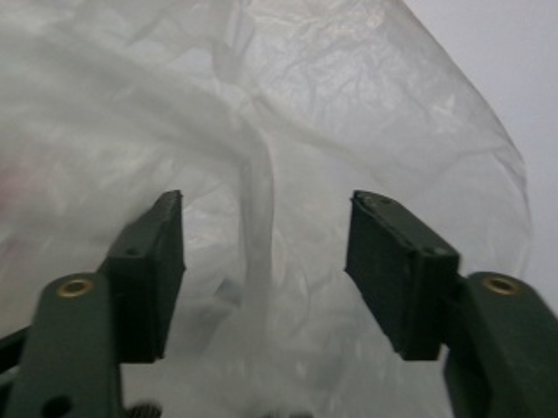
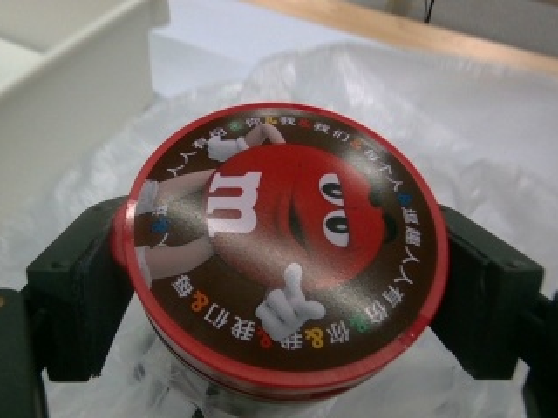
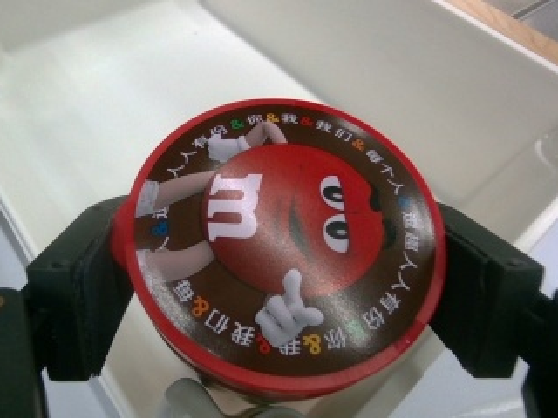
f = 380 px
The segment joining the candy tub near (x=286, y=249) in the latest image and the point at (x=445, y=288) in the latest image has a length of 0.037 metres.
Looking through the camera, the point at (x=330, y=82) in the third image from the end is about 0.206 metres away.
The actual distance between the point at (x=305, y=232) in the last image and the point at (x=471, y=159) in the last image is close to 0.164 metres.
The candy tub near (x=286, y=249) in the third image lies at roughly 0.074 metres from the camera.
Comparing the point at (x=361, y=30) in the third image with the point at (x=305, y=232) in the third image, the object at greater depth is the point at (x=361, y=30) in the third image.
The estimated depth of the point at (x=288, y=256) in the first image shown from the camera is 0.147 metres.
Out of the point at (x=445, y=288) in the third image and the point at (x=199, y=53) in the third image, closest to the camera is the point at (x=445, y=288) in the third image.
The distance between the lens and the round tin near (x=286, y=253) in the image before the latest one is 0.074 metres.
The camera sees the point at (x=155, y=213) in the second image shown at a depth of 0.075 metres.
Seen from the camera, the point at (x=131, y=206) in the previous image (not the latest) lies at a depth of 0.075 metres.
